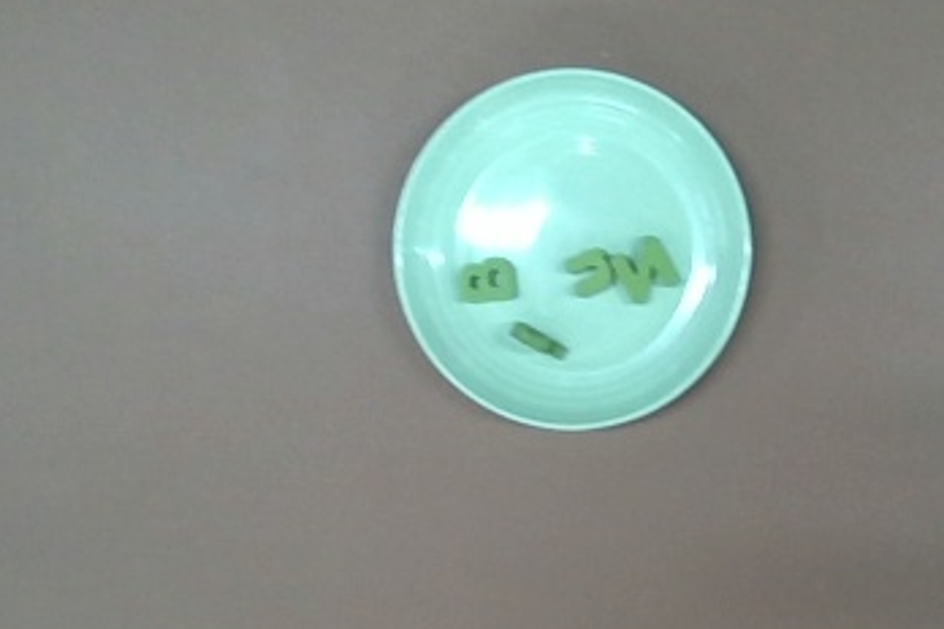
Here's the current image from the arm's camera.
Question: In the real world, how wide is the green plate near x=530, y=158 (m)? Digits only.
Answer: 0.203

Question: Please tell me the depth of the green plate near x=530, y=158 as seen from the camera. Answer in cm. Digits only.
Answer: 60.2

